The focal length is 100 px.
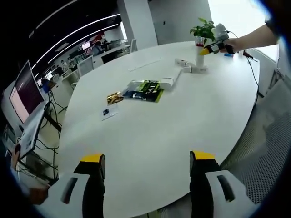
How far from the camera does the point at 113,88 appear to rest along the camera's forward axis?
1.387 feet

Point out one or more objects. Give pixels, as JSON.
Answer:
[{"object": "potted plant", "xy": [203, 34]}]

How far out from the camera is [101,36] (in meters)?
3.713

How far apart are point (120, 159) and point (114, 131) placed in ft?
0.287

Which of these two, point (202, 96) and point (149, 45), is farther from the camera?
point (149, 45)

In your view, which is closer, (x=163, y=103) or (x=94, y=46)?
(x=163, y=103)

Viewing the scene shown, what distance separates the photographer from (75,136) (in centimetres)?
26.3

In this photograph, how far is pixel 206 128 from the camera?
7.66 inches

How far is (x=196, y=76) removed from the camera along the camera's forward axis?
35.5cm

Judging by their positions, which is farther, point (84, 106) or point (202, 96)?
point (84, 106)

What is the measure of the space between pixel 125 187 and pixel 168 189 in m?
0.084

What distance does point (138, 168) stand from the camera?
16.8 centimetres

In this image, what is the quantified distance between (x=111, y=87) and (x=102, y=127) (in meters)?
0.230

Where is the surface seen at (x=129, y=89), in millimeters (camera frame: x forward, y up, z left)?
(368, 73, 70)

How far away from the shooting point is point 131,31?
2.179 metres

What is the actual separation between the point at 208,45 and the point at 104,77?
63.1 centimetres

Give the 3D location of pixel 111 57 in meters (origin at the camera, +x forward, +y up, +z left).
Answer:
(2.904, 1.849, 1.253)

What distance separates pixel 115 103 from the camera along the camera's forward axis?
0.334 meters
